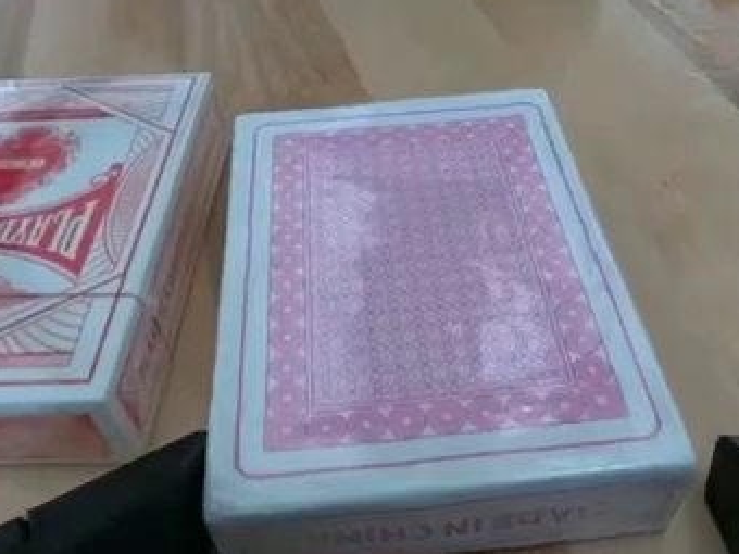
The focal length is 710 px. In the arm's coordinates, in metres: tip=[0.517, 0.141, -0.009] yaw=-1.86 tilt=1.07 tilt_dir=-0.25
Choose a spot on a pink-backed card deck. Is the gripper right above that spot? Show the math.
Pink-backed card deck: at (440, 320)
Spot straight below the gripper: (474, 461)
Offset right in the picture ≈ -0.005 m
Offset up in the picture ≈ 0.015 m
Picture right, in the arm's axes = (cos(yaw), sin(yaw)) = (cos(-1.86), sin(-1.86)) = (-0.285, -0.958)
Picture up, in the arm's axes = (-sin(yaw), cos(yaw)) = (0.958, -0.285)
Move = offset right · picture right + offset up · picture up = -0.005 · (-0.285, -0.958) + 0.015 · (0.958, -0.285) = (0.016, 0.001) m
Goal = tip + move = (0.517, 0.141) + (0.016, 0.001) = (0.533, 0.142) m
Length of the move = √(0.016² + 0.001²) = 0.016 m
Lined up (within 0.02 m)? 0.016 < 0.02, so yes
